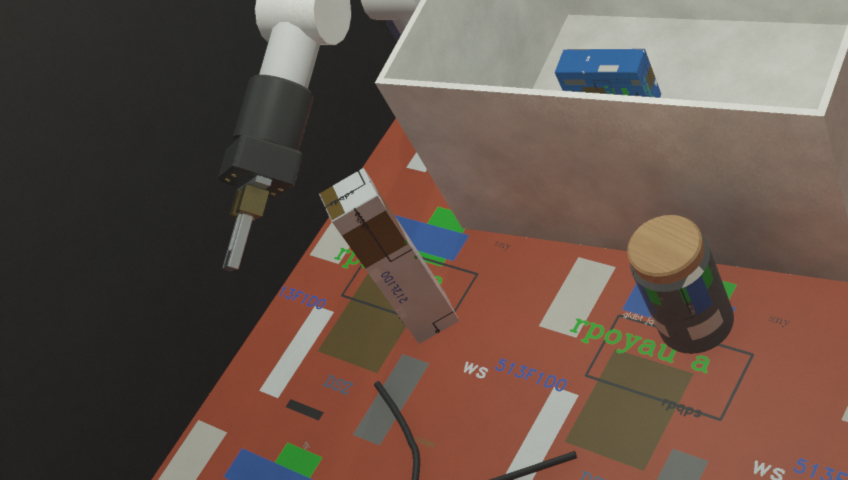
What's the depth of the box at column 388, row 255 in this frame? Answer in centimeters.

116.7

I'm trying to figure out if point column 605, row 246 or point column 778, row 205 is closer to the camera. Which?

point column 778, row 205

The jar at column 680, row 284 — depth? Answer in centimeters.

105.9

What is the true 3D distance from the jar at column 680, row 284 to the box at column 388, row 255? Answer in centimeters.

26.3

Quick sanity check: point column 738, row 187 more than 200 centimetres out from the camera? Yes or no?

No

Range to point column 295, row 242? Answer in centimeters.

179.8

